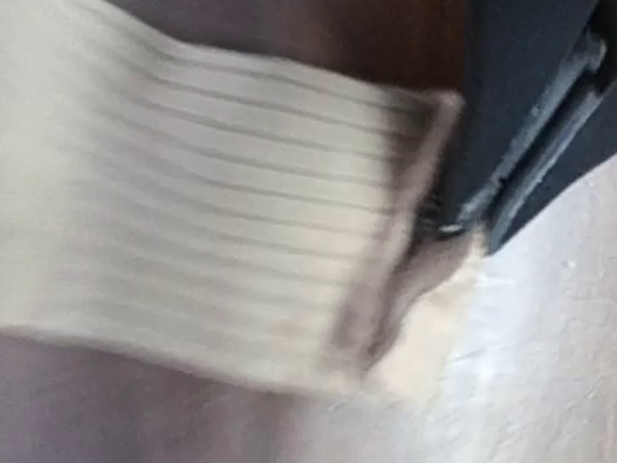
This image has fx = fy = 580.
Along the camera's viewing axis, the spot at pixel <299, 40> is 15 centimetres out.
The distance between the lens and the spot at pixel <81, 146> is 14 centimetres.
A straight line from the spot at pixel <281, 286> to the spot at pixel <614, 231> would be 10 centimetres long.
